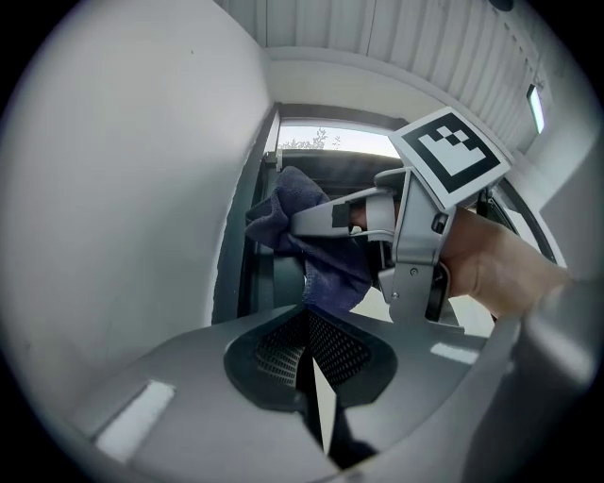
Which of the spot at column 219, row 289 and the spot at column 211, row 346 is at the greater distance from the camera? The spot at column 219, row 289, it's more distant.
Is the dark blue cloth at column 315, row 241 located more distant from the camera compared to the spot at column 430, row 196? yes
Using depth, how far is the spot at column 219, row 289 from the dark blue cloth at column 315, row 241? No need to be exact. Roughly 106 mm.
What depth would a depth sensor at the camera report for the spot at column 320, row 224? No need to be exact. Depth: 126 mm.
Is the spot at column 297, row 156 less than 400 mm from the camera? yes
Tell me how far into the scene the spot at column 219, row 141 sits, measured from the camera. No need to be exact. Its depth is about 151 mm.
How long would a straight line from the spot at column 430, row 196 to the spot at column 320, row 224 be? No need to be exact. Roughly 86 mm in a straight line.
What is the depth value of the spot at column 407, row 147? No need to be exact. Somewhere near 71 mm.
